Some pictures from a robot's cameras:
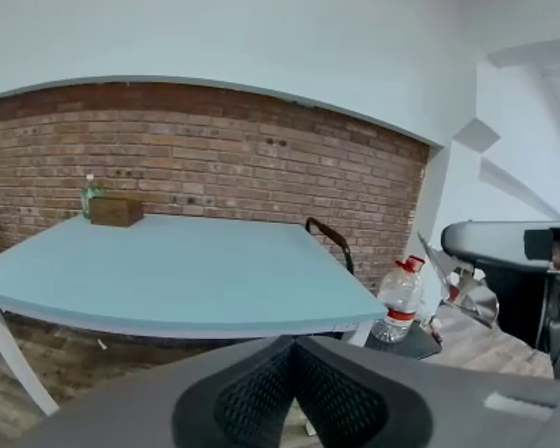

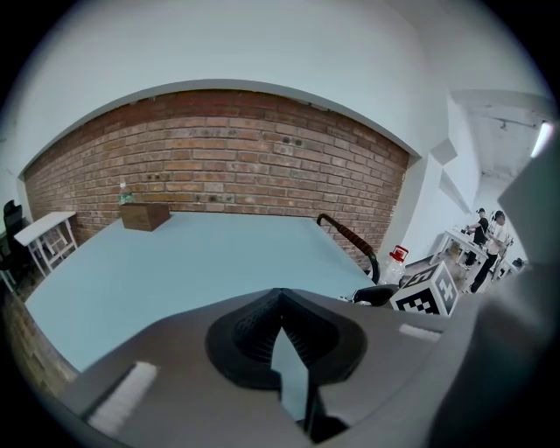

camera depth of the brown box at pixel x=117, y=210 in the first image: 77.9 cm
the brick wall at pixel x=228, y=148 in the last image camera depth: 60.1 cm
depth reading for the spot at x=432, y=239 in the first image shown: 126.2 cm
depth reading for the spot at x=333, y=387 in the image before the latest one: 7.1 cm
